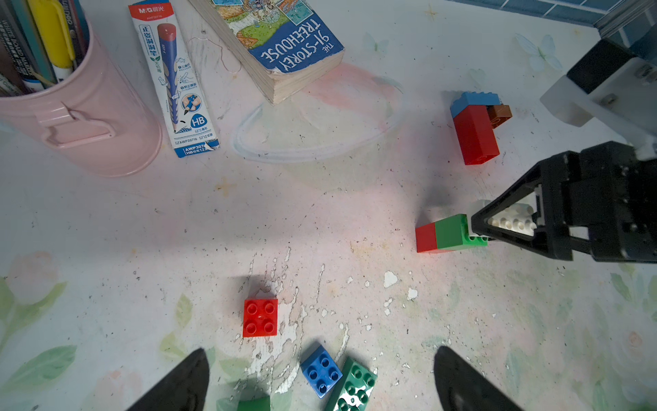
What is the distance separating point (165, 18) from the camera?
0.934ft

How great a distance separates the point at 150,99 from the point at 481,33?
1.851 ft

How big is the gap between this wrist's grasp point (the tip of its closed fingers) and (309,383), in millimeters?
181

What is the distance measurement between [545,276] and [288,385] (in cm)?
40.3

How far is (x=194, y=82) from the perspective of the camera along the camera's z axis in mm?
275

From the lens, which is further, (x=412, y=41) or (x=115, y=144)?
(x=412, y=41)

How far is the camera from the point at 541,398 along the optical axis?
0.310 meters

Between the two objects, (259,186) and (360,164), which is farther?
(360,164)

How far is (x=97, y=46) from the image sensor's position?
6.72 inches

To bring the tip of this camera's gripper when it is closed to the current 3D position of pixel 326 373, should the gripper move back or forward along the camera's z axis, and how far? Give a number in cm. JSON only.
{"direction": "forward", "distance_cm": 14.7}

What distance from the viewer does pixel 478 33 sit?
1.415ft

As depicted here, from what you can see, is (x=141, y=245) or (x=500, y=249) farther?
(x=500, y=249)

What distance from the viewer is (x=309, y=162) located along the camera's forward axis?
30.3 centimetres

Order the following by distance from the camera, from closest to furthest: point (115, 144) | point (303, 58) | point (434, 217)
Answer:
point (115, 144)
point (303, 58)
point (434, 217)

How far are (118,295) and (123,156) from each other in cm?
13.0

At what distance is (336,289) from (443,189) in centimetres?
21.1

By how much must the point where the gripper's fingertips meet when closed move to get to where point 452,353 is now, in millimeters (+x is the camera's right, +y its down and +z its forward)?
(49, -4, -10)

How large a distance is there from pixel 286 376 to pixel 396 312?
0.477ft

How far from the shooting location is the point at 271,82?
27.5 cm

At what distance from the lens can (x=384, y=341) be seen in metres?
0.279

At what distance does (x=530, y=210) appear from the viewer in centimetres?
18.6

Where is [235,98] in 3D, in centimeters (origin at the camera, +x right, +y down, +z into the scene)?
(-11.2, -14.8, 29.9)

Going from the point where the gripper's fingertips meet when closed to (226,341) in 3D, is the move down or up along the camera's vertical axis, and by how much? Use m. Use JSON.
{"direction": "down", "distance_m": 0.069}

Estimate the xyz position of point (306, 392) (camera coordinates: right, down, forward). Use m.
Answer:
(-0.016, 0.176, 0.251)

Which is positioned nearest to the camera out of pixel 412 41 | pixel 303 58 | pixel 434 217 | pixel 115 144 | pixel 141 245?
pixel 115 144

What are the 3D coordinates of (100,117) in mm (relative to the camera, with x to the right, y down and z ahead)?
(-177, -77, 185)

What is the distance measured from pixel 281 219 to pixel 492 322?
0.316m
